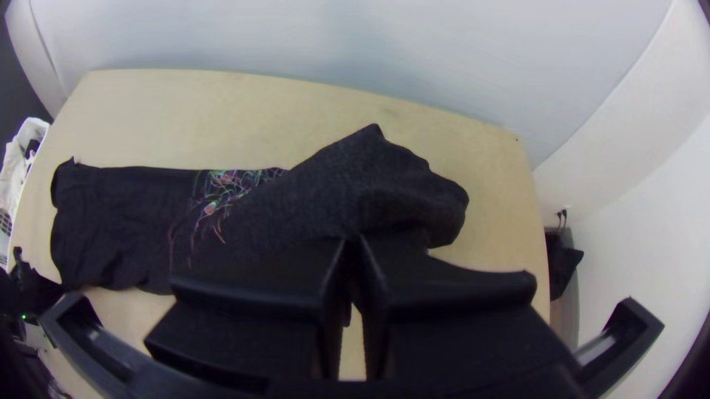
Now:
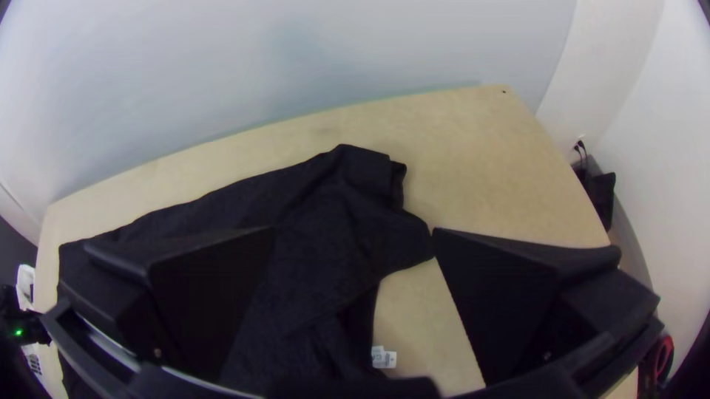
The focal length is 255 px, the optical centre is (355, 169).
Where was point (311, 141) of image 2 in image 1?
[378, 115]
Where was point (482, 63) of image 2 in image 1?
[510, 113]
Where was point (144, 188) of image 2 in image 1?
[225, 92]
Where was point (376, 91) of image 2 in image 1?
[427, 99]
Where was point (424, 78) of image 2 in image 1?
[465, 106]
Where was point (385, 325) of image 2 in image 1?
hidden
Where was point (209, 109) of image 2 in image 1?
[303, 56]
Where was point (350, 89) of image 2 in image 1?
[411, 90]
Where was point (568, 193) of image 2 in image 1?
[530, 225]
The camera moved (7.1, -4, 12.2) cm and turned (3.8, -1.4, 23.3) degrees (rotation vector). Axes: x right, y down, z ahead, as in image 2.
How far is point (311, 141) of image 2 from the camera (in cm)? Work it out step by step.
Match in image 1: (378, 115)
Lens distortion: small
Corrected for the turn = (378, 115) rotated by (-3.8, 1.4, -23.3) degrees = (364, 126)
Parallax in x = 364 - 311 = 53 px
Pixels from centre = 364 - 355 = 9 px
Depth = (focal length · move right - pixels from centre · move ahead) / parallax = (255 · 7.1 - 9 · 12.2) / 53 = (1810.5 - 109.8) / 53 = 1700.7 / 53 = 32.1 cm
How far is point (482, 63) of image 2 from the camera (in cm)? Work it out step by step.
Match in image 1: (510, 113)
Lens distortion: too large to triangulate
Depth by eye ≈ 42.2 cm
